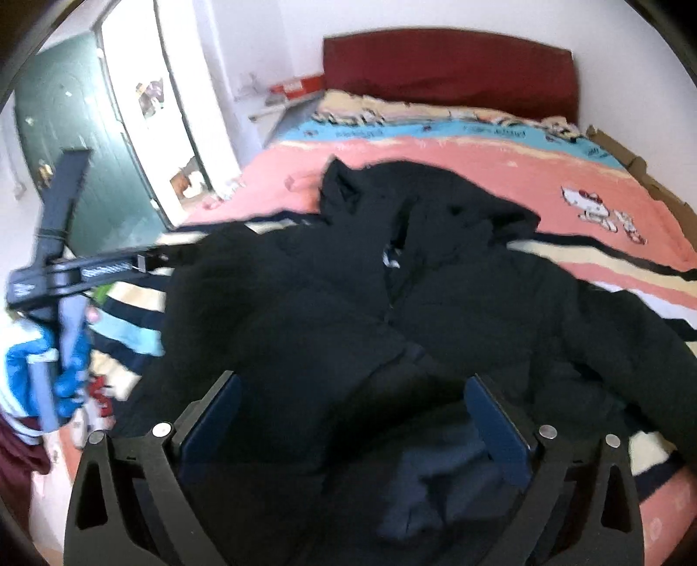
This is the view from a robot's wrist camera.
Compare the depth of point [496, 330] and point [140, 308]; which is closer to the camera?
point [496, 330]
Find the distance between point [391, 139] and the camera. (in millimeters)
786
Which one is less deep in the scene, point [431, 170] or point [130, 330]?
point [130, 330]
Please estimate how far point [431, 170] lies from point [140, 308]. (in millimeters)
617
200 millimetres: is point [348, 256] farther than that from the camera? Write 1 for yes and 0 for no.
1
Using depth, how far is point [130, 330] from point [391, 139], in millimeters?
898
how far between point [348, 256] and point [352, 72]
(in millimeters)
1410
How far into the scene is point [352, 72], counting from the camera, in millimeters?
1091
